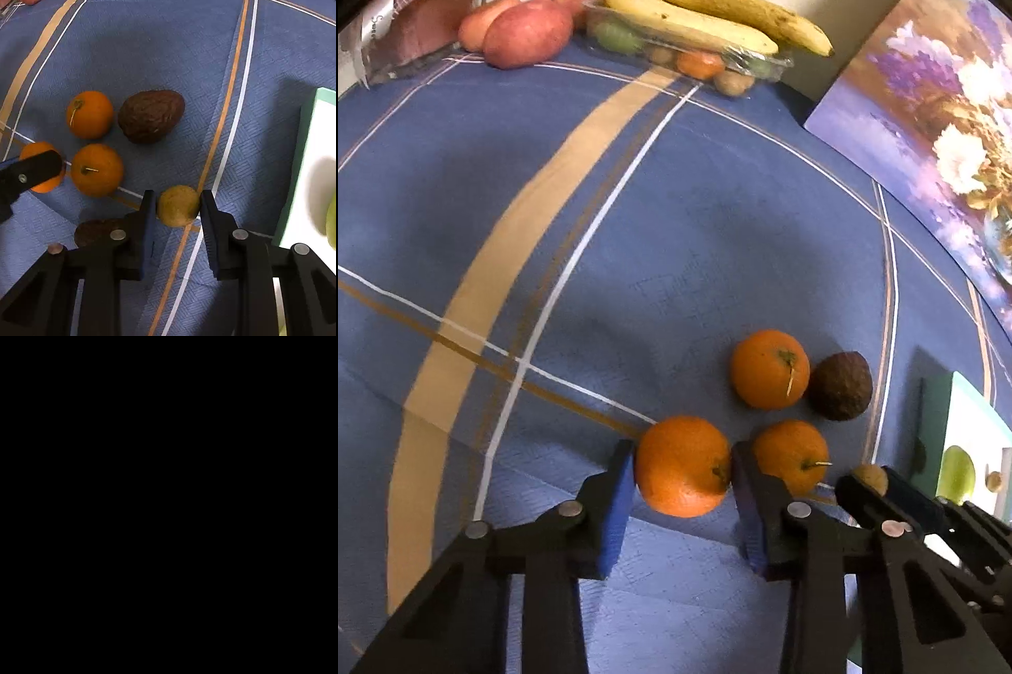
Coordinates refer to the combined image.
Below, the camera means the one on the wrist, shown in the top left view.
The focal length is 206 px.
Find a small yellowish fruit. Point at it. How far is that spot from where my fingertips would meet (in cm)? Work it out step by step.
Where the fingertips would meet: pixel (177, 199), depth ≈ 12.9 cm
Small yellowish fruit: pixel (178, 205), depth ≈ 11.0 cm
Ahead = object depth - fingertip depth = 11.0 - 12.9 = -1.9 cm
Right of the fingertips ≈ 0.1 cm
Down from the fingertips ≈ -0.2 cm
Total distance = √(ahead² + right² + down²) = √((-1.9)² + 0.1² + (-0.2)²) = 1.9 cm
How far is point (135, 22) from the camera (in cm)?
17.6
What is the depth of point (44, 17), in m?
0.213
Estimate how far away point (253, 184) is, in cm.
12.9
